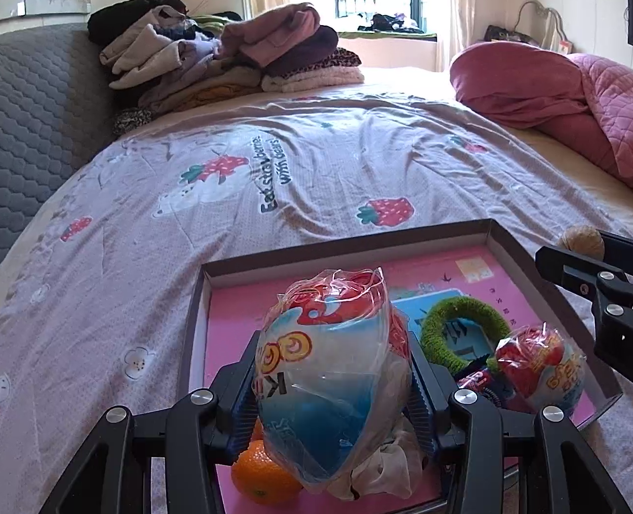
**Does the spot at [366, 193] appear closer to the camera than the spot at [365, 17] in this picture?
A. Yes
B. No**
A

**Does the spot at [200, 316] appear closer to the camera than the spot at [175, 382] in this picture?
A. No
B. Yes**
A

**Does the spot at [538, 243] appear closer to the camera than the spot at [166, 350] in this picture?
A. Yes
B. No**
B

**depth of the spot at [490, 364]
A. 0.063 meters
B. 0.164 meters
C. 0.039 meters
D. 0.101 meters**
B

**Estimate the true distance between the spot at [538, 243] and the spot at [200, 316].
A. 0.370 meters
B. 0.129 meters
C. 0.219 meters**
A

